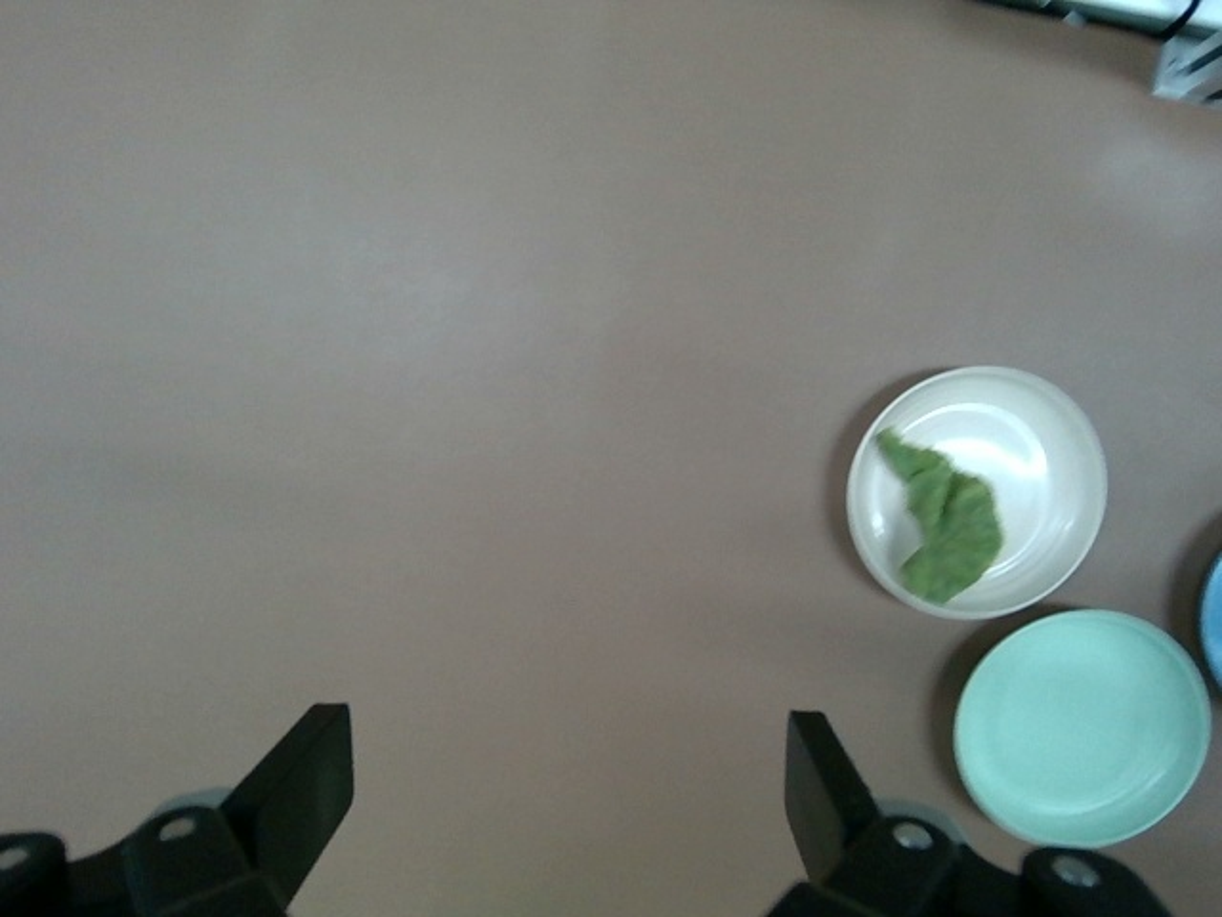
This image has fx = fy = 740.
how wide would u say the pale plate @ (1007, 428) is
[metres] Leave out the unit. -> 0.200
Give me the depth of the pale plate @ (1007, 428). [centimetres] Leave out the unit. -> 58.8
